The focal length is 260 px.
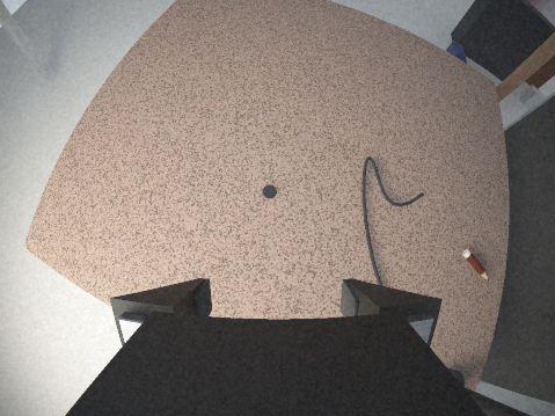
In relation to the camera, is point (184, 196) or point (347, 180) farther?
point (347, 180)

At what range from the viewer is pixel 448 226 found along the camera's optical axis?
1.436 ft

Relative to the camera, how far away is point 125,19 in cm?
142.8

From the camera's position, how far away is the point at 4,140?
3.664ft

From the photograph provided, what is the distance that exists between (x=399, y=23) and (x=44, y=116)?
2.707 metres

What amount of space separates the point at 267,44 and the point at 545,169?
88.9 cm

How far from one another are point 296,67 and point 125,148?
1.229 ft

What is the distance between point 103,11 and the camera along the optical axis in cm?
146.0

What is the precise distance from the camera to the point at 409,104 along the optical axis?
501 mm

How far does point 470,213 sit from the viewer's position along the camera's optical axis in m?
0.449

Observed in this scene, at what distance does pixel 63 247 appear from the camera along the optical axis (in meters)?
0.369

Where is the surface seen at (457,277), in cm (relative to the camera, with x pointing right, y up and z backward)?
(34.4, -13.4, -41.4)

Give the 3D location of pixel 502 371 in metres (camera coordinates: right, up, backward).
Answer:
(0.631, -0.463, -0.448)

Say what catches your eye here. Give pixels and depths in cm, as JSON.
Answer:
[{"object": "coin", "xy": [269, 191], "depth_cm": 42.3}, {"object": "marker", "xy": [475, 263], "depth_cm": 40.8}]

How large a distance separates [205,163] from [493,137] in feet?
2.291

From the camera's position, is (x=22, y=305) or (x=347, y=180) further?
(x=22, y=305)

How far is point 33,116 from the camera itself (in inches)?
46.36

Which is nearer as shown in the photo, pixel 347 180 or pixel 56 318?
pixel 347 180
